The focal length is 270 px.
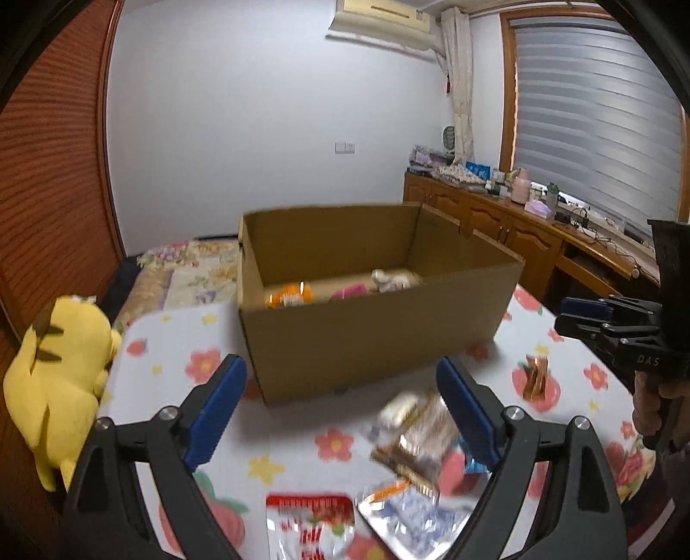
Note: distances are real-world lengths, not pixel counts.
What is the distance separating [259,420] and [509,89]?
7.685ft

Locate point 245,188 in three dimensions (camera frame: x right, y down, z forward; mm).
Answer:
(-748, -749, 1836)

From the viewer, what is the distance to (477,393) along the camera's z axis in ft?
0.27

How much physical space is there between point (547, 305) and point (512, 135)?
1284 mm

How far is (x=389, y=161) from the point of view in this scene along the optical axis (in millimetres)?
2125

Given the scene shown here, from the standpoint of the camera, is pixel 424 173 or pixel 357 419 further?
pixel 424 173

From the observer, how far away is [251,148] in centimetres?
169.4

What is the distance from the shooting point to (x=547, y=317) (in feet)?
1.22

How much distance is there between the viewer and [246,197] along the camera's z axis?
187.6 centimetres

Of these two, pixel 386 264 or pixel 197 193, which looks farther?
pixel 197 193

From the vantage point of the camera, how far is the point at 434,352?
0.28 metres

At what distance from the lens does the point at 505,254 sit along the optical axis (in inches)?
11.25

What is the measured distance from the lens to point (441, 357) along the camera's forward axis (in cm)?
29.2

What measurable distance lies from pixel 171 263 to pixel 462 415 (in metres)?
1.20

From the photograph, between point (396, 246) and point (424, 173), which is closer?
point (396, 246)

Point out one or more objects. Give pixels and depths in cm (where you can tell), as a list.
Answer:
- orange-and-white pouch (287, 295): 37.1 cm
- yellow plush toy (56, 371)
- silver pouch (395, 279)
- red-and-white packet (311, 521)
- silver-blue pouch (410, 517)
- open cardboard box (371, 340): 22.2 cm

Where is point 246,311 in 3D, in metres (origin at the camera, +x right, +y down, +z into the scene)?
(-0.064, 0.017, 0.166)

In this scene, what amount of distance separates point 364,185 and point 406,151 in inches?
20.51
